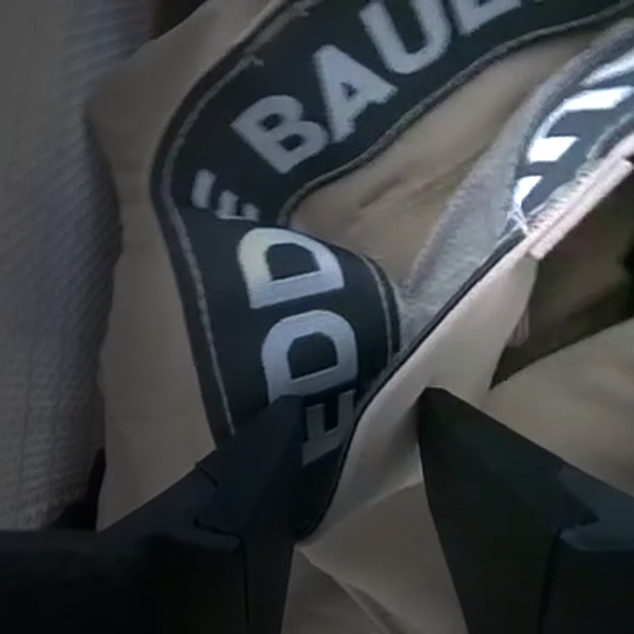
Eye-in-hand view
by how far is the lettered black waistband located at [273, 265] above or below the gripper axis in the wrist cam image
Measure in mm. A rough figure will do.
Moving 27mm up aligns it.
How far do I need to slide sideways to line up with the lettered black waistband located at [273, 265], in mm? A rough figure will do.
18mm to the left, roughly.
